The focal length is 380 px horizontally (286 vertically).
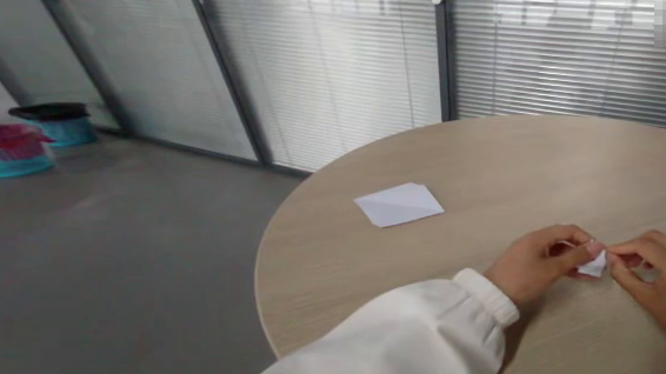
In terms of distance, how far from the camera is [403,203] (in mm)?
540

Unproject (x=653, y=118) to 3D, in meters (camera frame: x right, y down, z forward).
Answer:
(0.908, -0.264, 0.862)

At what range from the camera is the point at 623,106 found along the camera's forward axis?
0.907m

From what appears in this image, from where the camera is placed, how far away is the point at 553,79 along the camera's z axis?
998 mm

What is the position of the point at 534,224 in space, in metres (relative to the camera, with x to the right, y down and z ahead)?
(0.244, 0.073, 0.453)

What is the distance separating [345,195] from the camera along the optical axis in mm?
593

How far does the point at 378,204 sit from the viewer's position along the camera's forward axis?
0.553 metres

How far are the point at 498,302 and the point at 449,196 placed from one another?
0.285m

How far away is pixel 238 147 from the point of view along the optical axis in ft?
8.124

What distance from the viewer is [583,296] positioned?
1.078 feet

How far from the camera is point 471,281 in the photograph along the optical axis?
0.299m

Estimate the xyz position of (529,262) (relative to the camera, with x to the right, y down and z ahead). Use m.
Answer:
(0.150, 0.088, 0.289)

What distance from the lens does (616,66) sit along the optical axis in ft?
2.780
